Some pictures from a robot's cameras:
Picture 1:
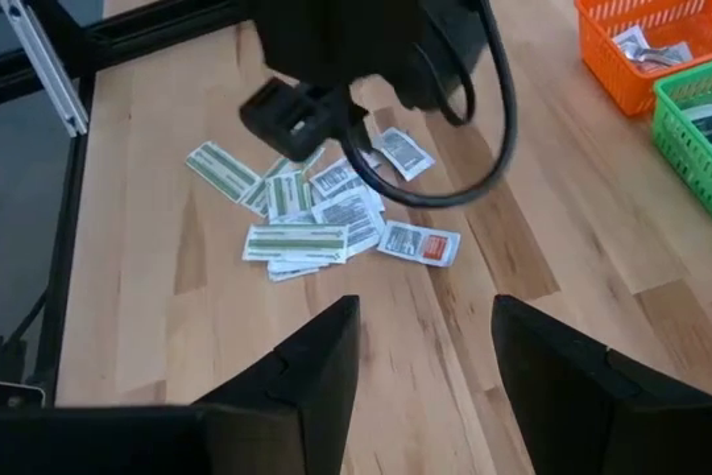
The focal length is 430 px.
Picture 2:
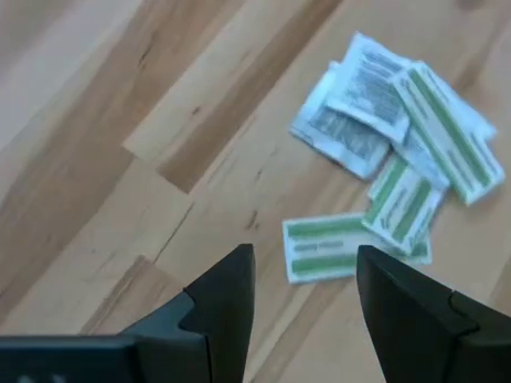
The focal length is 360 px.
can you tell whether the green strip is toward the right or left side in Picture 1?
left

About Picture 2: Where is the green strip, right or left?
right

